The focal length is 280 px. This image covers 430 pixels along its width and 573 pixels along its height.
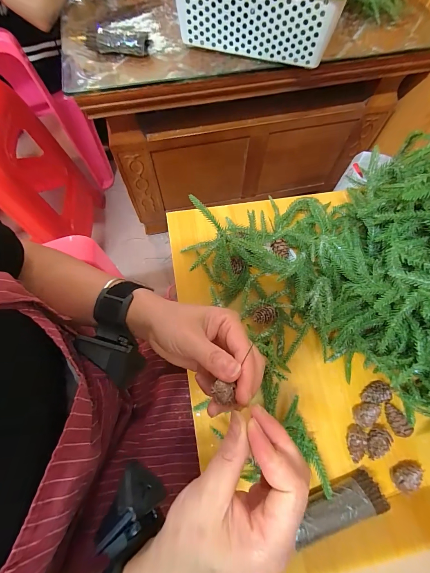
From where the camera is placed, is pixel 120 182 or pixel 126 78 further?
pixel 120 182

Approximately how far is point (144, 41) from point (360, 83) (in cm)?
49.8

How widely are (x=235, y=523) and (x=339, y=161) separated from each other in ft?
3.21

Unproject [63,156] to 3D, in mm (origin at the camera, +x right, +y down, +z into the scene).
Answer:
(-480, -412, 874)

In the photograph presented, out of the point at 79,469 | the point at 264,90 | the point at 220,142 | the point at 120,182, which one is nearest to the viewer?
the point at 79,469

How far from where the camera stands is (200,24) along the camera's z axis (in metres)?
0.50

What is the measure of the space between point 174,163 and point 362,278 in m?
0.58

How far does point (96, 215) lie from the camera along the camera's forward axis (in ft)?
3.43

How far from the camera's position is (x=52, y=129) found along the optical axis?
2.806ft

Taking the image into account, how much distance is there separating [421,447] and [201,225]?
1.328 ft

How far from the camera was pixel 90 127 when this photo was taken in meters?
0.91

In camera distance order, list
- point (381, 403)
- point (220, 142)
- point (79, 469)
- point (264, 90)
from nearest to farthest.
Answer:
1. point (79, 469)
2. point (381, 403)
3. point (264, 90)
4. point (220, 142)

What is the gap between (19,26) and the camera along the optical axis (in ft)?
2.28

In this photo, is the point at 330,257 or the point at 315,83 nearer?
the point at 330,257

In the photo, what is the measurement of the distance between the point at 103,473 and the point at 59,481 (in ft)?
0.57

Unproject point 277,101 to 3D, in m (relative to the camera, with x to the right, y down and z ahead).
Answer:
(0.164, -0.482, 0.719)

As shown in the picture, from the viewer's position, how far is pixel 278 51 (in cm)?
51.4

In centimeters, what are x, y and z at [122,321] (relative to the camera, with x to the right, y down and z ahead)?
(-9.1, 3.4, 27.0)

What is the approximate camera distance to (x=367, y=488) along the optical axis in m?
0.29

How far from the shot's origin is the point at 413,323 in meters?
0.29

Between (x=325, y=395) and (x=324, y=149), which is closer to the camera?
(x=325, y=395)

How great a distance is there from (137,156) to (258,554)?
0.75 m

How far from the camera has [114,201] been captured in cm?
113.7
